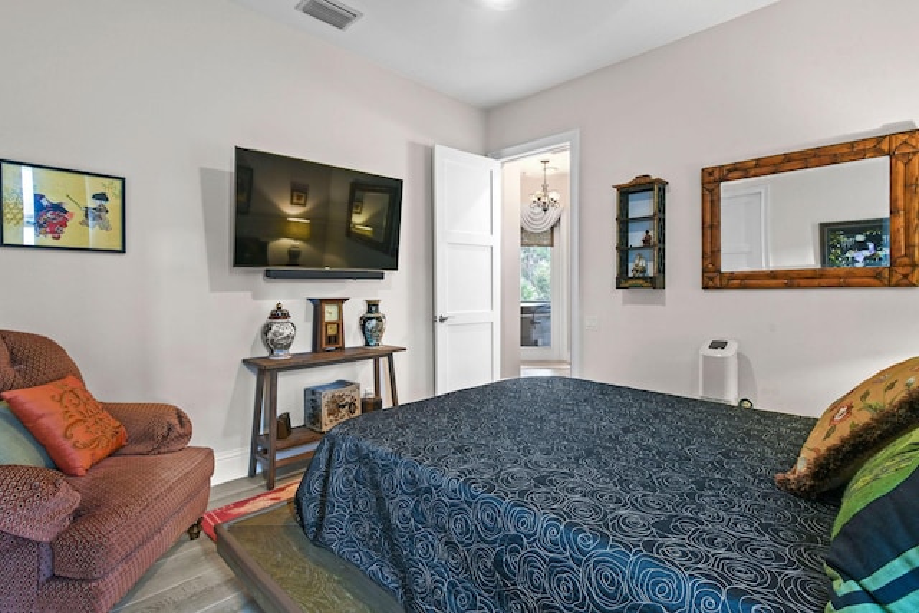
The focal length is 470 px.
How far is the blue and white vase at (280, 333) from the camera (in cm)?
308.2
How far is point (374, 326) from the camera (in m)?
3.602
